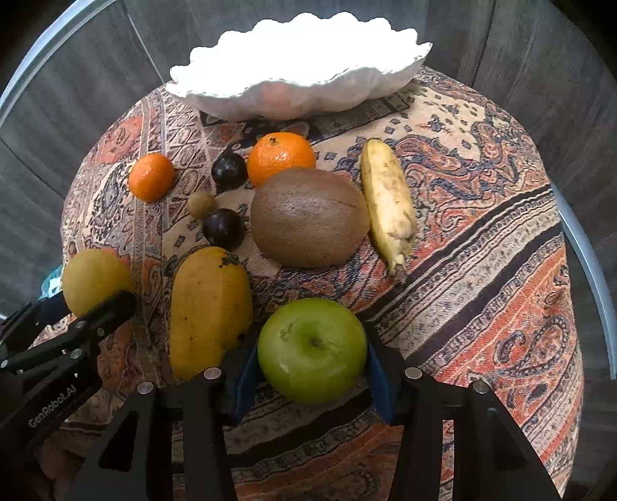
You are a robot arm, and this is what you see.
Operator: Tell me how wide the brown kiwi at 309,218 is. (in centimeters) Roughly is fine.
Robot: about 6 centimeters
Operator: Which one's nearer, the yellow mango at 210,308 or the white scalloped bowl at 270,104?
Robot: the yellow mango
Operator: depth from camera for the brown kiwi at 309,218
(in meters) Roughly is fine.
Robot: about 0.11 meters
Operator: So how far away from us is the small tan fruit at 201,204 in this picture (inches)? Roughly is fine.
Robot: about 6 inches
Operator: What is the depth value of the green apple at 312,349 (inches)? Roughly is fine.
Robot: about 3 inches
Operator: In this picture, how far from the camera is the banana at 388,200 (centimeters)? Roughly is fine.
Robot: about 13 centimeters
